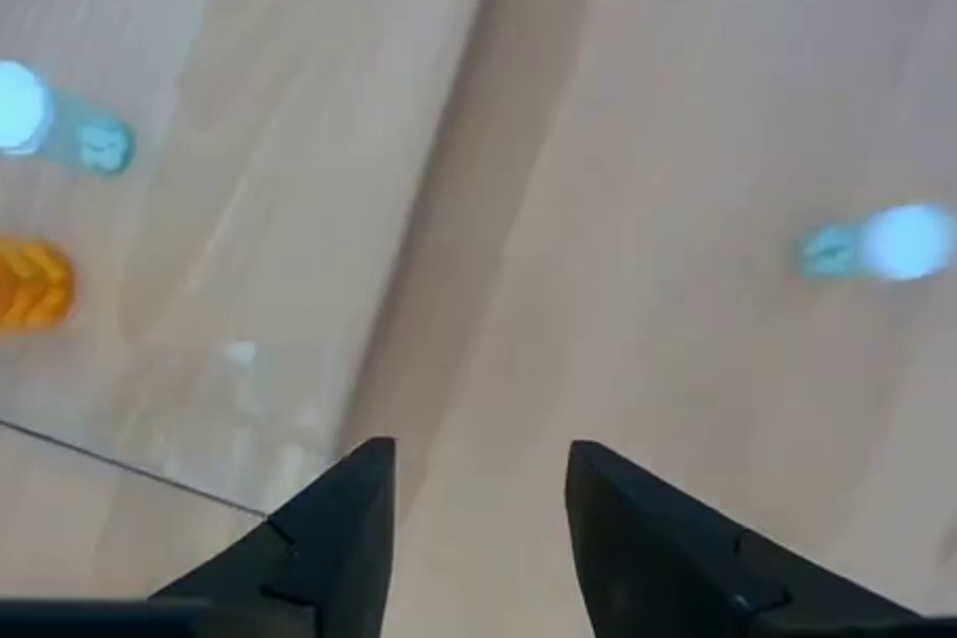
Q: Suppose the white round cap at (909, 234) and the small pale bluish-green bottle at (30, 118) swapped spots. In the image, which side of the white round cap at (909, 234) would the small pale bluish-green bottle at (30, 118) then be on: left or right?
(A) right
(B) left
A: (A)
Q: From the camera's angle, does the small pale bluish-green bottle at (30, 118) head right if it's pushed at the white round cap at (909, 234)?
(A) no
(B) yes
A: (B)
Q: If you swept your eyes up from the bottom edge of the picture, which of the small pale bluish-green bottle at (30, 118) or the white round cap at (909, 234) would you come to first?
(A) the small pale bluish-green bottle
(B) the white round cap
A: (B)
